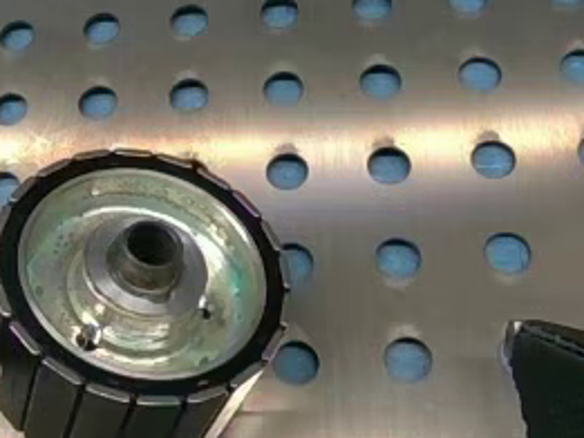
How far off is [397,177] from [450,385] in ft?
0.12

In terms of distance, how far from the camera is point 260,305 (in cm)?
10.9

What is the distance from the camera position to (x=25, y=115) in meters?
0.16

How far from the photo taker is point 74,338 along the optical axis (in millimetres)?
103

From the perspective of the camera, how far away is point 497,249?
0.487ft

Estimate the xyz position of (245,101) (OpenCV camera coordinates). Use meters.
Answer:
(-0.009, -0.021, 0.159)

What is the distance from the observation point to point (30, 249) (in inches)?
4.21

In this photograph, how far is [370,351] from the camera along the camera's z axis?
13.7cm

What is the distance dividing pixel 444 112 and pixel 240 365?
72mm

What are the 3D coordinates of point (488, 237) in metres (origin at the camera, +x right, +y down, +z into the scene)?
(0.031, 0.003, 0.149)

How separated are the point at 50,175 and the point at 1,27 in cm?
6.8

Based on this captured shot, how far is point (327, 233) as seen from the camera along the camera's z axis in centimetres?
14.7

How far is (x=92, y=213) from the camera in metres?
0.11

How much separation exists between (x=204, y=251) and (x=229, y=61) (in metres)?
0.06

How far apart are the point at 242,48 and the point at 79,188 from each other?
62mm

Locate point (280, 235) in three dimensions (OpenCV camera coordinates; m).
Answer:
(-0.002, 0.003, 0.147)

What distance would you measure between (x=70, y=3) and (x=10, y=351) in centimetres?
8.7

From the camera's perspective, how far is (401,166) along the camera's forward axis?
0.16 m
